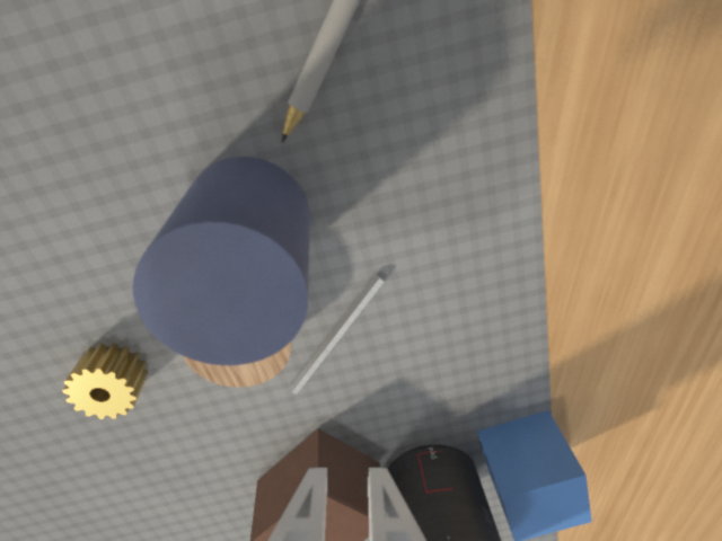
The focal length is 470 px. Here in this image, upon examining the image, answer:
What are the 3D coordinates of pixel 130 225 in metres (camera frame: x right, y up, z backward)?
(-0.088, 0.017, -0.178)

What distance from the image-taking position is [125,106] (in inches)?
6.17

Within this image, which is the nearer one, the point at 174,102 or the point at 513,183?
the point at 174,102

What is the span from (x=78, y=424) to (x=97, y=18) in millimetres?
181

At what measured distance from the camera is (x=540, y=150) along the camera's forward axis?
0.581ft

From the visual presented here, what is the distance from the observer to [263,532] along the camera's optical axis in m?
0.221

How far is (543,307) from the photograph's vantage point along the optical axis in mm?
214

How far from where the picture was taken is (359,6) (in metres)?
0.148

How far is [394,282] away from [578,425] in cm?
14.4

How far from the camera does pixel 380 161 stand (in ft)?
0.570

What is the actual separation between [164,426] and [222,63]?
173 mm

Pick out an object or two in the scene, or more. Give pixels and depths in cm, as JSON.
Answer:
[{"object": "block", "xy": [340, 488], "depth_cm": 21.9}, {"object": "cylinder", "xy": [229, 265], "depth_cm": 12.4}, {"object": "gear", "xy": [109, 375], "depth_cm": 19.1}]

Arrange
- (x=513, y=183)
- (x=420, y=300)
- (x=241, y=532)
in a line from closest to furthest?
1. (x=513, y=183)
2. (x=420, y=300)
3. (x=241, y=532)

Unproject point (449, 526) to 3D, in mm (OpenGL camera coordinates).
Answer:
(40, -116, -210)

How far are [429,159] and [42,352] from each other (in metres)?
0.184

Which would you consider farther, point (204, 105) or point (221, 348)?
point (204, 105)

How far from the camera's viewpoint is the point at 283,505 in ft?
0.727

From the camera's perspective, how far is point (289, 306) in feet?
0.432
